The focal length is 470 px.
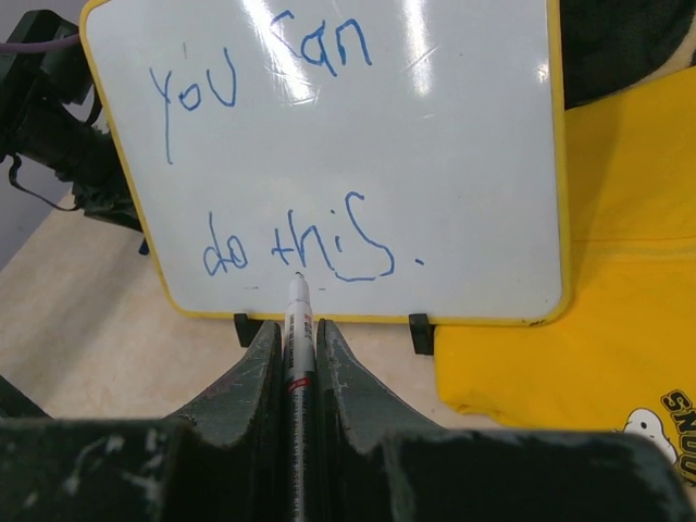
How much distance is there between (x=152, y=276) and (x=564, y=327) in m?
0.429

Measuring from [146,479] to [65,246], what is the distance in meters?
0.727

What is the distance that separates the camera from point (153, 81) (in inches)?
14.24

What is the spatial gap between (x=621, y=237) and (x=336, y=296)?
197 millimetres

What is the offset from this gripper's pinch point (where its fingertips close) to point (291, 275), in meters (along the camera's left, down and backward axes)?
(0.031, -0.009, -0.228)

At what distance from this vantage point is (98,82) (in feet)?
1.256

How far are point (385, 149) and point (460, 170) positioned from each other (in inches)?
1.98

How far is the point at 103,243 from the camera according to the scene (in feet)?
2.005

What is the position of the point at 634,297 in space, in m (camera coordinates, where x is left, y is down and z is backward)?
(-0.172, 0.022, -0.292)

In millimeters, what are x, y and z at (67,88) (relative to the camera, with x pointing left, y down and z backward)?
(258, -159, -414)

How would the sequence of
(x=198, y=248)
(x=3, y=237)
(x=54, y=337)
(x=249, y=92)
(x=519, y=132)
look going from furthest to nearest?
(x=3, y=237)
(x=54, y=337)
(x=198, y=248)
(x=249, y=92)
(x=519, y=132)

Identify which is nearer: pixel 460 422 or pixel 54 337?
pixel 460 422

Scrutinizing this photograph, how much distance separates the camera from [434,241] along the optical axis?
0.324m

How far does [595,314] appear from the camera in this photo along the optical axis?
30.1 centimetres

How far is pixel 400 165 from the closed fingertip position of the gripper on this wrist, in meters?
0.191

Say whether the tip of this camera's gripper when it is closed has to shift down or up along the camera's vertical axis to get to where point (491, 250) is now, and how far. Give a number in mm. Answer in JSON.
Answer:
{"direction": "up", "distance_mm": 28}

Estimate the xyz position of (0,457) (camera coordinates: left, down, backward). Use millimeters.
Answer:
(24, 13, -30)

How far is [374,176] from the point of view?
32.3cm

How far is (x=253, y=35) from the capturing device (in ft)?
1.042

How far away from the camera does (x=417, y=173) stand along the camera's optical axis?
31.1cm

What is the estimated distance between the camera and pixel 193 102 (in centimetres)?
35.5

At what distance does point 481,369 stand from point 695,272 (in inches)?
5.25

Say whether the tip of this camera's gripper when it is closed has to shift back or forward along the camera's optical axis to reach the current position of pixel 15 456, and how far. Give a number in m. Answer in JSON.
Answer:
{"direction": "back", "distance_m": 0.118}

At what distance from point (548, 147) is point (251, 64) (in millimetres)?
202

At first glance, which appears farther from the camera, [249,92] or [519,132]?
[249,92]

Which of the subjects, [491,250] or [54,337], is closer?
[491,250]

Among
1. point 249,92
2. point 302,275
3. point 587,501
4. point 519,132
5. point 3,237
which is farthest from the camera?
point 3,237
